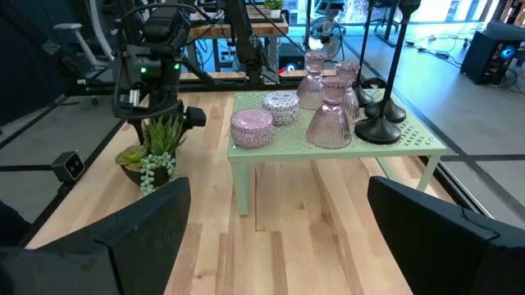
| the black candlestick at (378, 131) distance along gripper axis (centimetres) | 29 |
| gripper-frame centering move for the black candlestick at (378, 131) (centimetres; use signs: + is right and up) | [+17, -6] |
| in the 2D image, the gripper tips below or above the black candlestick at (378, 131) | below |
